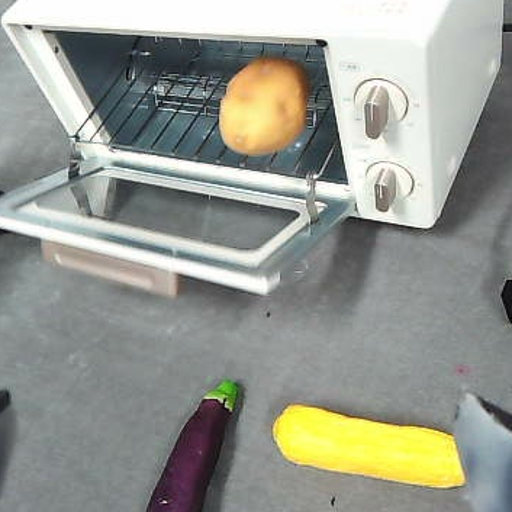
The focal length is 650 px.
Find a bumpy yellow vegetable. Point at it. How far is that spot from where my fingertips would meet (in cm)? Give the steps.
Where the fingertips would meet: at (235, 407), depth: about 13.4 cm
Bumpy yellow vegetable: at (370, 446), depth: about 42.0 cm
Ahead = object depth - fingertip depth = 42.0 - 13.4 = 28.6 cm
Right of the fingertips: about 8.6 cm
Down from the fingertips: about 8.0 cm
Straight-line distance = sqrt(ahead^2 + right^2 + down^2) = sqrt(28.6^2 + 8.6^2 + 8.0^2) = 30.9 cm
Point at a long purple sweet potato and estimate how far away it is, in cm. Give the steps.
Pixel: (183, 492)
Edges: (156, 487), (205, 501)
Apparent size = sqrt((205 - 156)^2 + (501 - 487)^2) = 51 px
Real size: about 3.4 cm
Depth = focal length * real size / apparent size = 650 * 3.4 / 51 = 43.3 cm
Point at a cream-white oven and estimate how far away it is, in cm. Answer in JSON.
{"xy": [414, 22], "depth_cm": 39.8}
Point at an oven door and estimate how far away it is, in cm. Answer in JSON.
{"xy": [154, 218], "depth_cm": 64.9}
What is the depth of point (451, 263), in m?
0.530
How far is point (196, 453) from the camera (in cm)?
45.2
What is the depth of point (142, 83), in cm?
68.1
